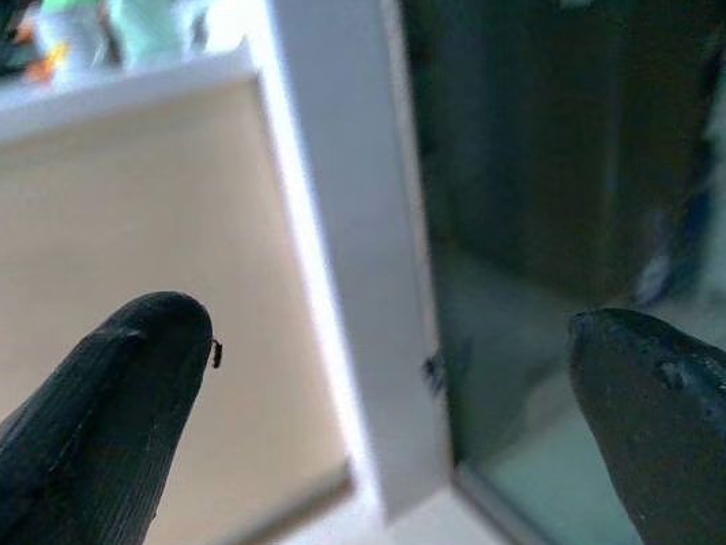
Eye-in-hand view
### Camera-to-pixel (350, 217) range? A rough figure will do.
roughly 65 centimetres

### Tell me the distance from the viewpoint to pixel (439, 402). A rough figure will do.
roughly 84 centimetres

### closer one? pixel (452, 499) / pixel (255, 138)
pixel (255, 138)

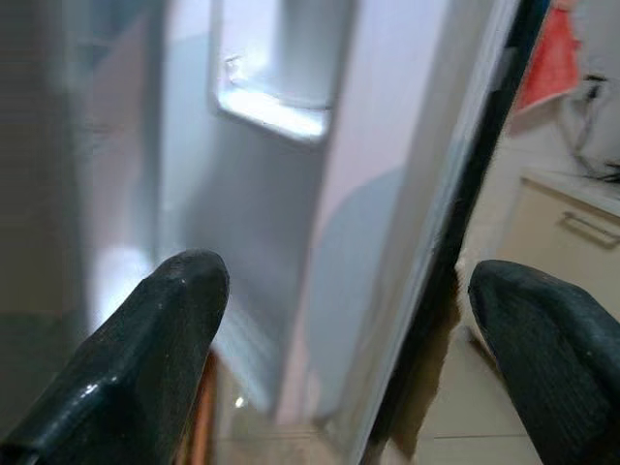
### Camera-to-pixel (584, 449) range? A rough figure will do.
roughly 6 centimetres

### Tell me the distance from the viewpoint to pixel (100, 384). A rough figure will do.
roughly 6 centimetres

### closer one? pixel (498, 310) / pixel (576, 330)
pixel (576, 330)

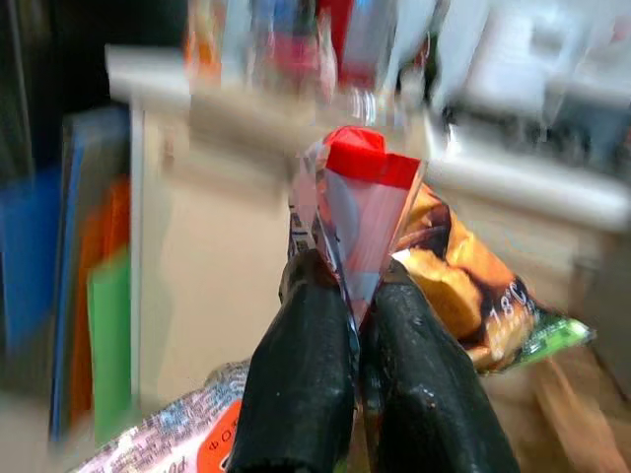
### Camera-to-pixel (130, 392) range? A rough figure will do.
roughly 81 centimetres

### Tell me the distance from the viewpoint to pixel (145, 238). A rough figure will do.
roughly 65 centimetres

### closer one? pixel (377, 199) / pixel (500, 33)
pixel (377, 199)

